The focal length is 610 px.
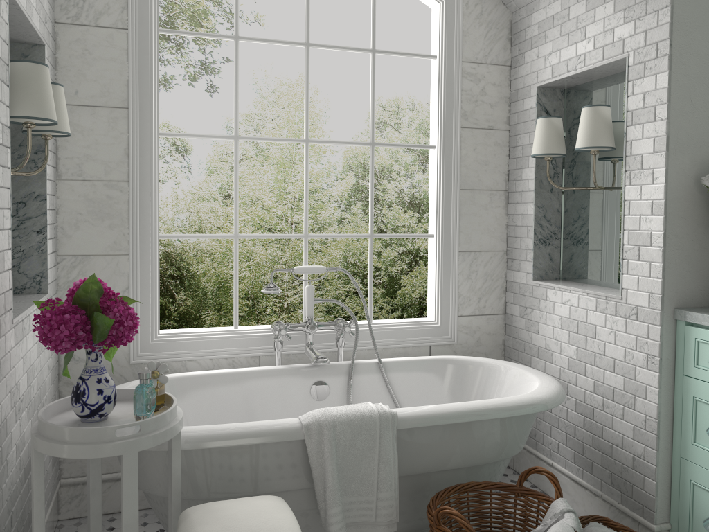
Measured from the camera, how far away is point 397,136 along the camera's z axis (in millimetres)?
8922

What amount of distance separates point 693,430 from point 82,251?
2869 mm

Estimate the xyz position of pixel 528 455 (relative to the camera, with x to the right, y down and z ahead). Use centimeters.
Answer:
(100, 124, 354)

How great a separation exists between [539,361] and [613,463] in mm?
691

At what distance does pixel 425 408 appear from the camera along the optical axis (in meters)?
2.45

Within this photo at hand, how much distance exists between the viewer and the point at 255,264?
8.38 meters

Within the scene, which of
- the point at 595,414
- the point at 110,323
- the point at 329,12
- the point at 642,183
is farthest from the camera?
the point at 329,12

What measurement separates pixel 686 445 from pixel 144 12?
10.4 feet

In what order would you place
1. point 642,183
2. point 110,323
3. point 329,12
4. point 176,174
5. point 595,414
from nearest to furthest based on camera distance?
point 110,323, point 642,183, point 595,414, point 176,174, point 329,12

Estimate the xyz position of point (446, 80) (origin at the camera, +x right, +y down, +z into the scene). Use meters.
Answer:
(0.53, -0.93, 3.56)

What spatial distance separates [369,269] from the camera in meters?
3.50

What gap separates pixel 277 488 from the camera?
91.3 inches

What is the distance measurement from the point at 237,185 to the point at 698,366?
2303mm

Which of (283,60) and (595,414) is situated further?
(283,60)

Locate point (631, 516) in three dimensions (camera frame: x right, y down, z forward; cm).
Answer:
(124, 124, 275)

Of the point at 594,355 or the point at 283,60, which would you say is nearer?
the point at 594,355

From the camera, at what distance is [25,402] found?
7.42 ft

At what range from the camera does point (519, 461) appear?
3.62 meters

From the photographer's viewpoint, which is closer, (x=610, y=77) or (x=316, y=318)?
(x=610, y=77)

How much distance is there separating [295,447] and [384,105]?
23.3 ft

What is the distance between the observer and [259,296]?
27.6ft

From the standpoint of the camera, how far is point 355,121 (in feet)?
28.6

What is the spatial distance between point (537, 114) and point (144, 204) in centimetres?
218
